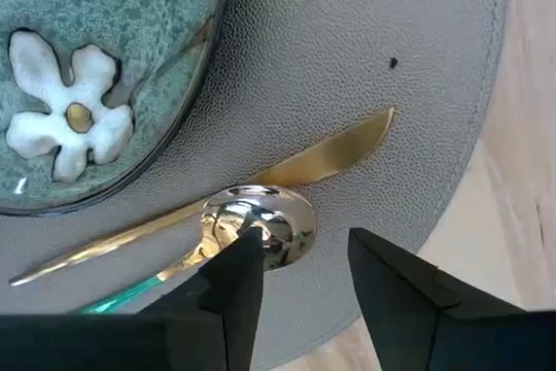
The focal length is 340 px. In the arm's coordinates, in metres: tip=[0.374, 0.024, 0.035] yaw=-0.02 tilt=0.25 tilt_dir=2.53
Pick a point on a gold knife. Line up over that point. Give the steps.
Gold knife: pixel (332, 156)
Going straight down, the gripper lands at: (321, 208)
Error right in the picture ≈ 0.005 m
Error up in the picture ≈ 0.023 m
Picture right, in the arm's axes = (cos(yaw), sin(yaw)) = (cos(-0.02), sin(-0.02)) = (1.000, -0.020)
Picture up, in the arm's axes = (-sin(yaw), cos(yaw)) = (0.020, 1.000)
Move = error right · picture right + error up · picture up = 0.005 · (1.000, -0.020) + 0.023 · (0.020, 1.000) = (0.005, 0.023) m
Target = tip + move = (0.374, 0.024) + (0.005, 0.023) = (0.379, 0.047) m
Distance to move = √(0.005² + 0.023²) = 0.024 m
Lined up before moving (within 0.02 m)? 0.024 ≥ 0.02, so no
